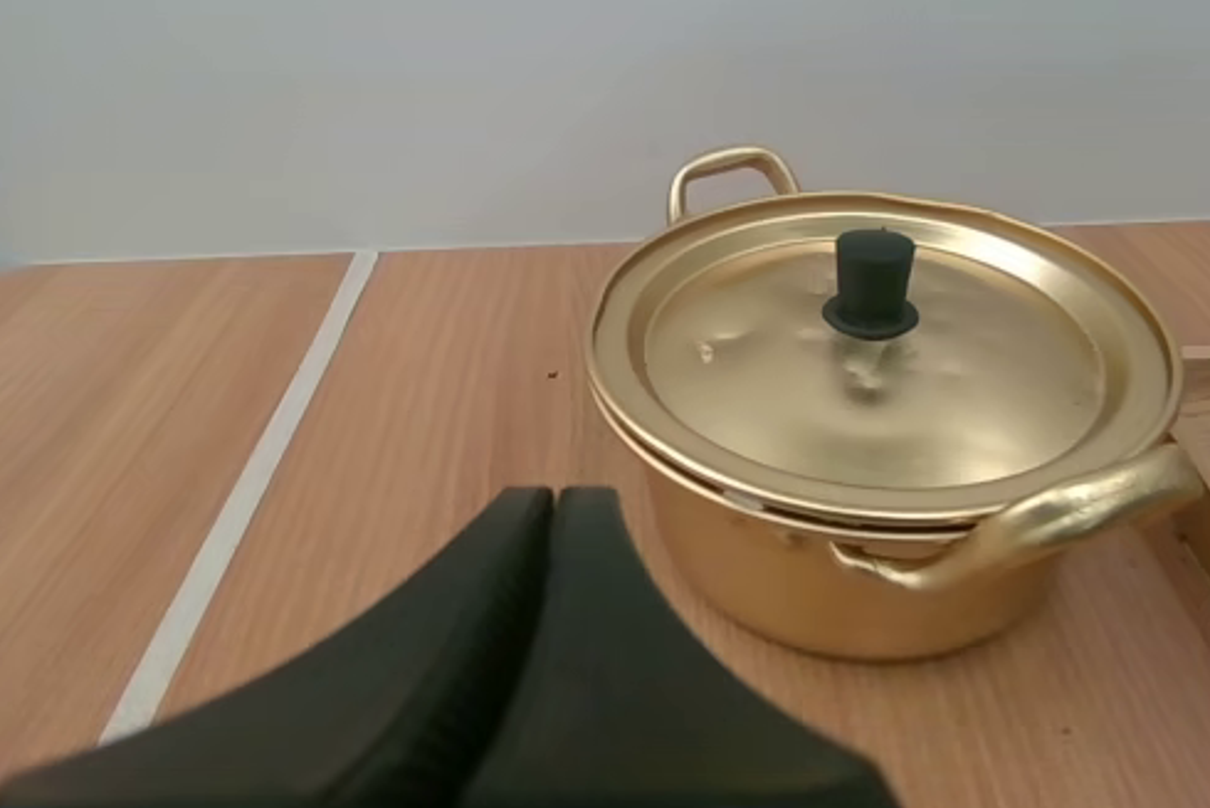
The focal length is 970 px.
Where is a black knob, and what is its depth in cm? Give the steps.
Location: (867, 287)
Opposite edges: (870, 231), (870, 339)
Size in pixels = 339 − 231 = 108 px
Real size ≈ 3.1 cm
Depth = focal length × real size / size in pixels = 970 × 3.1 / 108 = 27.8 cm
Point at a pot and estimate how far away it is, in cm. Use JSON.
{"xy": [843, 574], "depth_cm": 23.6}
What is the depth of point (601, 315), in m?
0.300
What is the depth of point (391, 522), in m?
0.329
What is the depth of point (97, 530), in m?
0.330
